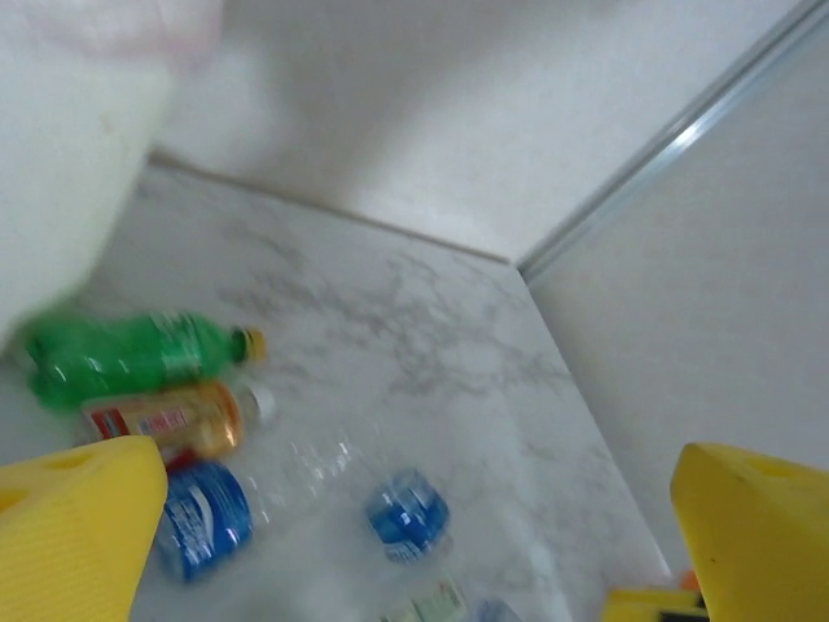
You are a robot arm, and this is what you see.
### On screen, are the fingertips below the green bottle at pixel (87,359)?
Yes.

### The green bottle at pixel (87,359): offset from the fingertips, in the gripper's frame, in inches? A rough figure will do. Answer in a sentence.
In the gripper's own frame, the offset from the fingertips to the green bottle at pixel (87,359) is 8 inches to the left, 4 inches down and 8 inches forward.

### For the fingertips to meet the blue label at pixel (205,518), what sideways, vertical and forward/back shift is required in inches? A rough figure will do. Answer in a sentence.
Expressed in the hand's own frame, the displacement to the blue label at pixel (205,518) is 5 inches to the left, 7 inches down and 5 inches forward.

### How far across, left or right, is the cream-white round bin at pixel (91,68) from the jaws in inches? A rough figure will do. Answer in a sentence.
For the fingers to line up with the cream-white round bin at pixel (91,68), the hand should shift 5 inches to the left.

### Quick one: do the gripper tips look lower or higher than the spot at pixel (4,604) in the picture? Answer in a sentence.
In the picture, the gripper tips appear higher than the spot at pixel (4,604).

